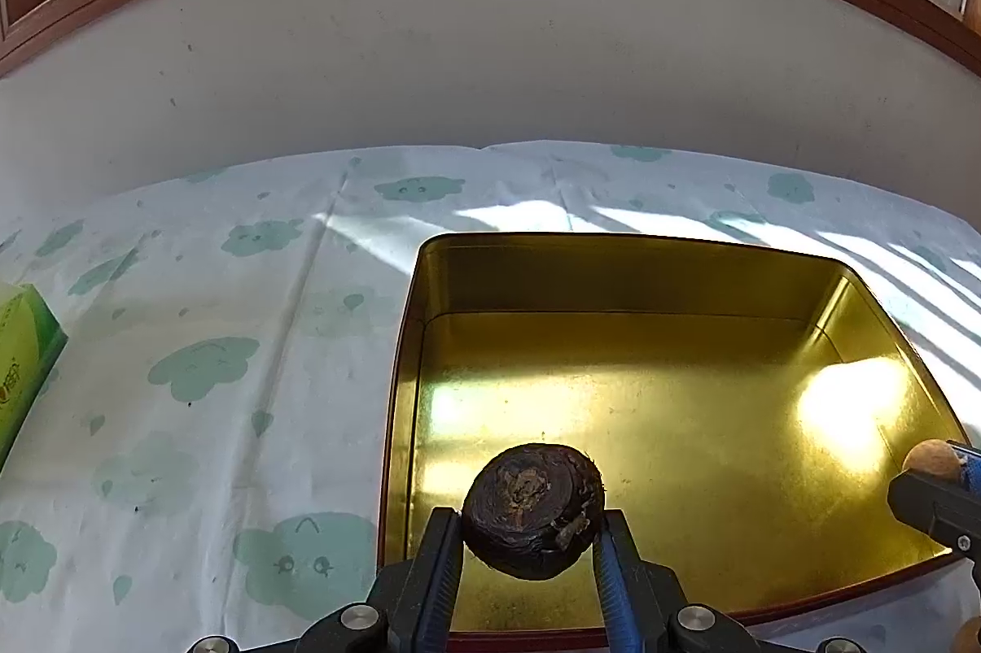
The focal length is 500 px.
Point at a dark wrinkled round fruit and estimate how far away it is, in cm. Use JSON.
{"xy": [533, 511], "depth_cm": 11.1}
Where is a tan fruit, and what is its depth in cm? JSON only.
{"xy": [932, 464], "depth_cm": 12.9}
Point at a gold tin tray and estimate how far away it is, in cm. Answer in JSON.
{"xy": [605, 281], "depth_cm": 24.5}
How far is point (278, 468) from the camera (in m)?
0.192
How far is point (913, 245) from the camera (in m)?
0.386
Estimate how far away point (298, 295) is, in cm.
26.6
